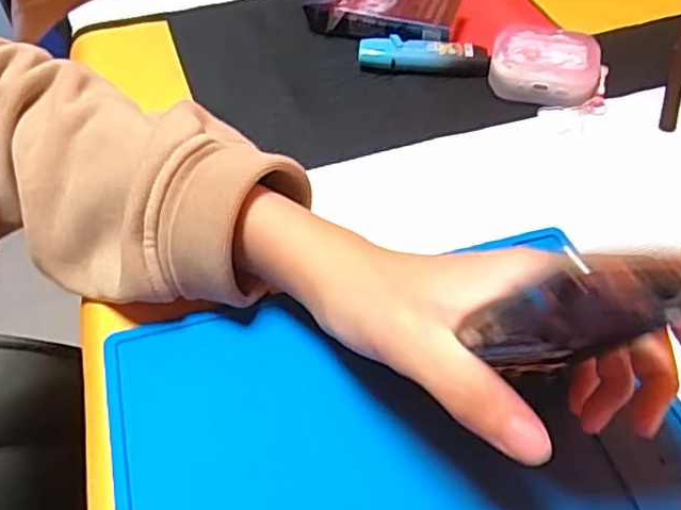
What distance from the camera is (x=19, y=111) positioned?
31.8cm

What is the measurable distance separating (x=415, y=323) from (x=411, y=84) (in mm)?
254

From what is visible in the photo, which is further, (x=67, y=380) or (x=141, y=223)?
(x=67, y=380)

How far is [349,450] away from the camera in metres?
0.264

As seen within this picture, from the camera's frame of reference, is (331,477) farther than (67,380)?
No

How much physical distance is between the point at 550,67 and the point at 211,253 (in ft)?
0.797

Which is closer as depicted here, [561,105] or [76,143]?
[76,143]

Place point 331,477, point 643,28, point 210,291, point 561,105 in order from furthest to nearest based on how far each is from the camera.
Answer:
1. point 643,28
2. point 561,105
3. point 210,291
4. point 331,477

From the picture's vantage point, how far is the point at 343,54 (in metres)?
0.441

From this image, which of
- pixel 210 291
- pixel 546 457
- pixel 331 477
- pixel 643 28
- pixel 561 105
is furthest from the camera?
pixel 643 28

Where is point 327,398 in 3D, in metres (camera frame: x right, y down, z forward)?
(-0.005, 0.062, 0.278)

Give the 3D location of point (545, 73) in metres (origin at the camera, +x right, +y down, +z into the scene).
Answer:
(0.124, -0.109, 0.392)

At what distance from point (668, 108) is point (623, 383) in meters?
0.241

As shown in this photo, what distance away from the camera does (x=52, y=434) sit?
498mm

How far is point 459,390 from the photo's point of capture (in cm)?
19.2

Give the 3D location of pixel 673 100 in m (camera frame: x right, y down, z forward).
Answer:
(0.209, -0.097, 0.405)

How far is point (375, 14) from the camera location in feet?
1.461

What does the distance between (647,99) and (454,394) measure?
11.82 inches

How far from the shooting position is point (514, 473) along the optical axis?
24.8 centimetres

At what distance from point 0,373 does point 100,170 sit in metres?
0.273

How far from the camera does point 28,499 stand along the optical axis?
1.571ft

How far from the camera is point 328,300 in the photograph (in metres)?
0.241

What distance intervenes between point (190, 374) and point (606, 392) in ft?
0.569
